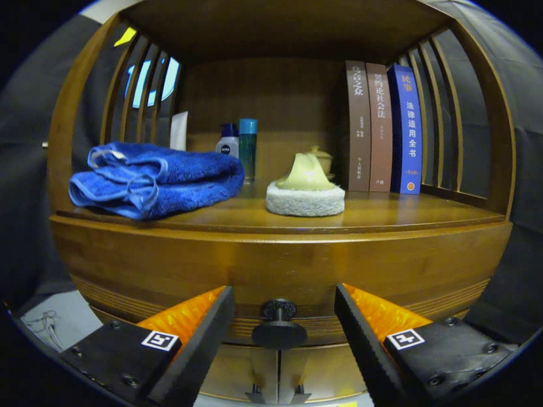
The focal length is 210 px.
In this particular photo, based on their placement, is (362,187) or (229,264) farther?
(362,187)

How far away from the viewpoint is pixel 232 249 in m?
0.134

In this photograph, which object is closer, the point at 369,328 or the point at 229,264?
the point at 369,328

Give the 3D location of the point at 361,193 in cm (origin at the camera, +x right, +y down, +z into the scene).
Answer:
(13.7, -1.9, 30.8)

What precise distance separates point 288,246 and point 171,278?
0.093m

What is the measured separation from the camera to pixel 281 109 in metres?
0.451

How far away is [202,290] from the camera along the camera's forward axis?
0.459ft

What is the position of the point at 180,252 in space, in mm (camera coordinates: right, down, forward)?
(-64, 39, 136)

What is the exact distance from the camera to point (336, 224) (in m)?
0.149

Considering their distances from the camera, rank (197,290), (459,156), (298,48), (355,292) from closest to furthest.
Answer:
(355,292) → (197,290) → (459,156) → (298,48)

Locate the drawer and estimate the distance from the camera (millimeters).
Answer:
(137, 273), 142 millimeters

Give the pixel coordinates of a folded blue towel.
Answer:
(157, 178)

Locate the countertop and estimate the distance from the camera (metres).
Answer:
(387, 214), 0.174 metres

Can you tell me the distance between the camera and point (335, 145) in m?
0.458

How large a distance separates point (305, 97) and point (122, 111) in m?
0.391

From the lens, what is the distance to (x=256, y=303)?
0.140m

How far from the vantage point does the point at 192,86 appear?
0.441 m

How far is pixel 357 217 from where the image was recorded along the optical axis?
0.552ft

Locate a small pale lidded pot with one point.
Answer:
(321, 157)

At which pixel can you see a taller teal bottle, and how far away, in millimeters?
(248,147), 399 millimeters

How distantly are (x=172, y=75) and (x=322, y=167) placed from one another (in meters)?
0.447

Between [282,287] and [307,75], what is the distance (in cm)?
52.1
